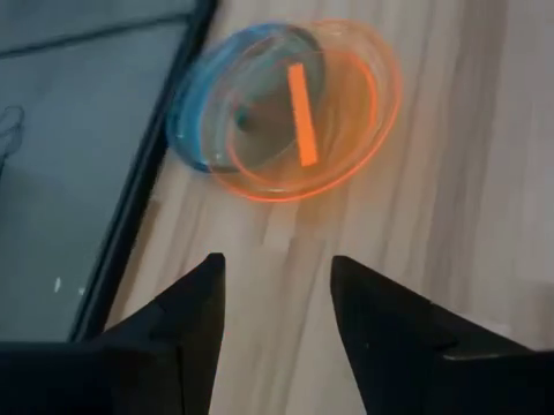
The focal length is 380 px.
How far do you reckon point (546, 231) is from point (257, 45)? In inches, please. Roughly 10.5 inches.
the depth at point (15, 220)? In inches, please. Roughly 74.9 inches.
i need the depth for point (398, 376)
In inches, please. Roughly 2.8 inches.
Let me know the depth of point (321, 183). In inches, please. Roughly 10.6 inches.
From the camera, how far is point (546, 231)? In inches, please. Roughly 8.2 inches.
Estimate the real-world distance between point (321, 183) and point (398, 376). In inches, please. Roughly 8.0 inches.
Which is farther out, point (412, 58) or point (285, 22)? Point (285, 22).
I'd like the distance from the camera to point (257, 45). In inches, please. Roughly 13.5 inches.
